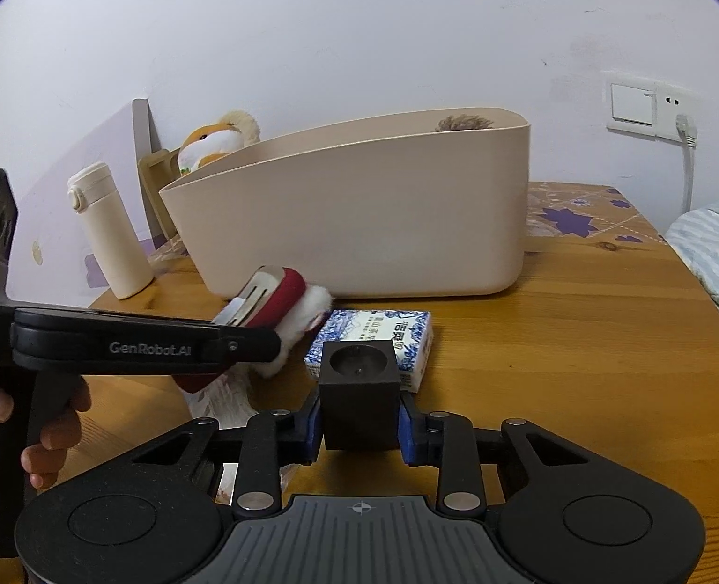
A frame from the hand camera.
- distance from camera to the spot at pixel (x=252, y=233)?
(a) 0.429 m (b) 0.133 m (c) 0.239 m (d) 0.074 m
- c
- Estimate the distance from the camera to the cream flask @ (x=110, y=234).
(a) 0.176 m (b) 0.350 m
- b
- Could you figure out which of the spot at pixel (x=549, y=385) and the round hollow @ (x=359, y=361) is farther away?
(a) the round hollow @ (x=359, y=361) (b) the spot at pixel (x=549, y=385)
- b
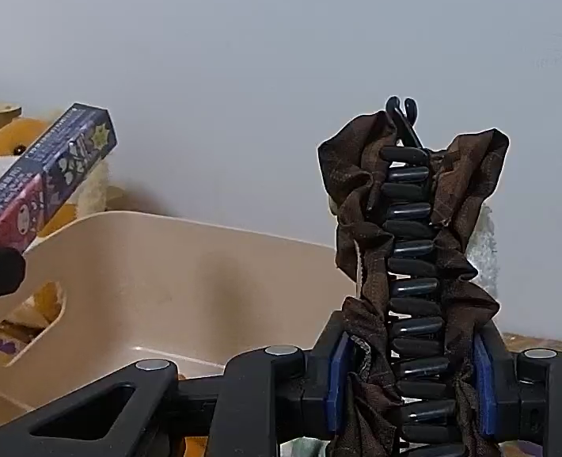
- distance from camera to the bin @ (x=195, y=278)?
(a) 0.205 m (b) 0.433 m
- b
- Estimate the distance from the camera to the spot at pixel (x=123, y=416).
(a) 0.327 m (b) 0.041 m (c) 0.163 m (d) 0.081 m
- d
- Could you figure out which of the spot at pixel (x=457, y=447) and the spot at pixel (x=371, y=234) is farther away?
(a) the spot at pixel (x=457, y=447) (b) the spot at pixel (x=371, y=234)
- b
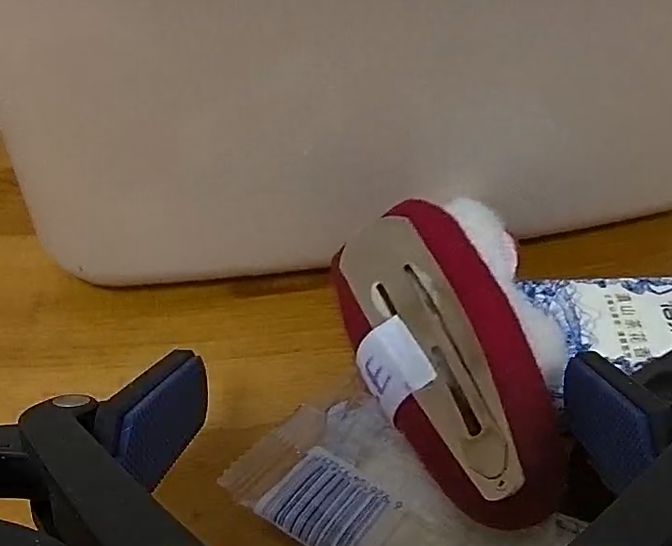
- distance from camera to the spot at pixel (x=517, y=119)?
(a) 0.045 m (b) 0.096 m (c) 0.206 m
- c
- Estimate the distance from the camera to the spot at pixel (x=159, y=6).
(a) 0.157 m (b) 0.335 m
- a
- Could you figure out which of the spot at pixel (x=273, y=276) and the spot at pixel (x=640, y=83) is farther away?
(a) the spot at pixel (x=273, y=276) (b) the spot at pixel (x=640, y=83)
- a
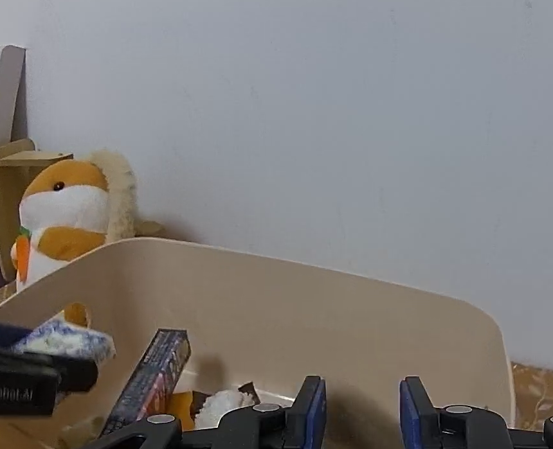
- distance from camera to the pack @ (x=75, y=341)?
(a) 0.527 m (b) 0.122 m (c) 0.254 m
- c
- Estimate the distance from the camera to the spot at pixel (x=162, y=85).
(a) 0.493 m (b) 0.319 m
- a
- Could you figure out which of the spot at pixel (x=179, y=33) and the spot at pixel (x=69, y=47) is farther away?
(a) the spot at pixel (x=69, y=47) (b) the spot at pixel (x=179, y=33)
- a
